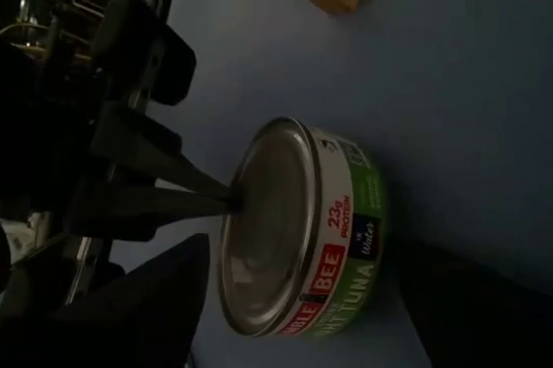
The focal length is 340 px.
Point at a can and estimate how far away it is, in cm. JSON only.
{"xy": [303, 236], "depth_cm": 11.4}
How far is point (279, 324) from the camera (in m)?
0.118
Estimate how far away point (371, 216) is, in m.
0.119
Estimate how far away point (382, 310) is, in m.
0.128
